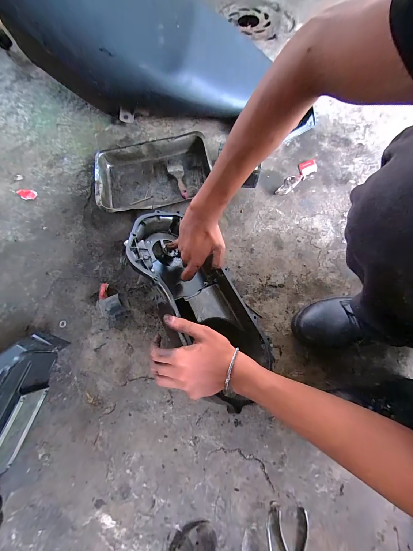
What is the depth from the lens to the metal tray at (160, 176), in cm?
58.4
